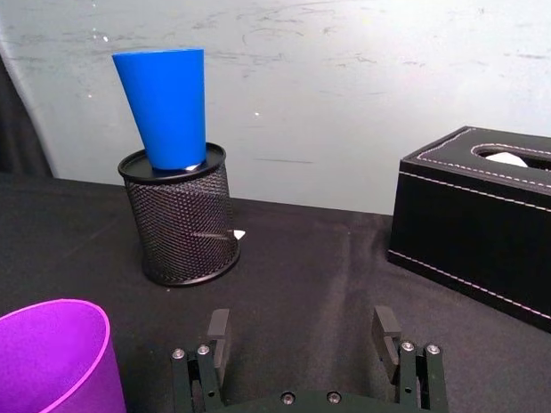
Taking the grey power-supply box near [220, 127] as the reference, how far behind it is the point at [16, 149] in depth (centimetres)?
This photo doesn't show any grey power-supply box.

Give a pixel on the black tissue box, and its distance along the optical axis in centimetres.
[482, 223], 23.5 cm

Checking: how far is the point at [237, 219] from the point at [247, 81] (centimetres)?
approx. 35.5 cm

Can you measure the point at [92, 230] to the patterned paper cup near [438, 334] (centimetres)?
The camera can't see the patterned paper cup from here.

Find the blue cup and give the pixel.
[166, 109]

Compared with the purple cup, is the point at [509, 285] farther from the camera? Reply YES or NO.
YES

